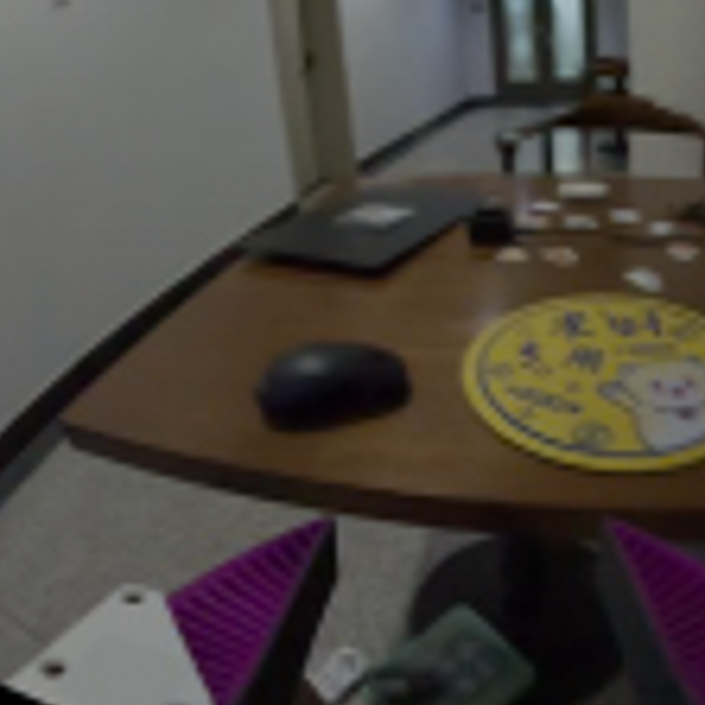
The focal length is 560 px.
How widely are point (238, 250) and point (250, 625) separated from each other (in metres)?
2.97

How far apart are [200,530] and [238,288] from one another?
37.14 inches

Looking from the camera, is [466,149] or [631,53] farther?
[466,149]

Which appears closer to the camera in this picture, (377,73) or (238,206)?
(238,206)

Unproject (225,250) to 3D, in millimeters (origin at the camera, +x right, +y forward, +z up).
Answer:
(-681, 2848, 520)

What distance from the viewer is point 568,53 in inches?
237.32

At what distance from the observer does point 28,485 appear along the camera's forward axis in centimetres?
159.6

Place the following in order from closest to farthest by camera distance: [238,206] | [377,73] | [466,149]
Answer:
1. [238,206]
2. [377,73]
3. [466,149]

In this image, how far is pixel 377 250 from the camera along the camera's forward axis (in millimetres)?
612

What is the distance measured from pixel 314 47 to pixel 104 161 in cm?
230.9

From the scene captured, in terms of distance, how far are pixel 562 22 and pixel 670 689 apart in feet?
24.95

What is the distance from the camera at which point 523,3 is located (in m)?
5.89

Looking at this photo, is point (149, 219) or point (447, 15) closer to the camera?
point (149, 219)

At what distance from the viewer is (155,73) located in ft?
6.95

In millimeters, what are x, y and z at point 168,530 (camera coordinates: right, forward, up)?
(-503, 1363, -463)

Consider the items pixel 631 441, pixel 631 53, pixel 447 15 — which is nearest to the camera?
pixel 631 441

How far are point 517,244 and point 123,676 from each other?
599 mm

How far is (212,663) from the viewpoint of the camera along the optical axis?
0.286 ft

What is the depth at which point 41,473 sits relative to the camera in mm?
1650

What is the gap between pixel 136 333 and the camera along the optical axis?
7.573 feet

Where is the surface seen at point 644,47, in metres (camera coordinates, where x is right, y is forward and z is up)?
(0.960, 1.511, 1.063)

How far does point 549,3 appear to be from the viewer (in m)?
5.76

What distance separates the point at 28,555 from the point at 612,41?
7.52 meters
